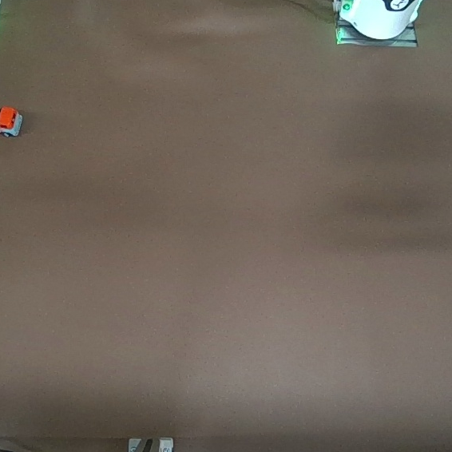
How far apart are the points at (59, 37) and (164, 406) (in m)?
0.87
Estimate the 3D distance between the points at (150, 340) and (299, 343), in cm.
29.1
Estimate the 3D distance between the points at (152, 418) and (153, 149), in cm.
55.4
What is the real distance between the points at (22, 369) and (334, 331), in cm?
61.3
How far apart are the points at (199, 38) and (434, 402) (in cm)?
91.9
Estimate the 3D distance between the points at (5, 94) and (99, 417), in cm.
73.2
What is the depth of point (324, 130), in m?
1.17
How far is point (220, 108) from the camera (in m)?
1.19
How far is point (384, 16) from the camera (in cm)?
119.0
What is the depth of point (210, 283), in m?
1.06
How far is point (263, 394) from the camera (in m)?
0.99
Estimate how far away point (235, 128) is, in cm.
117.0
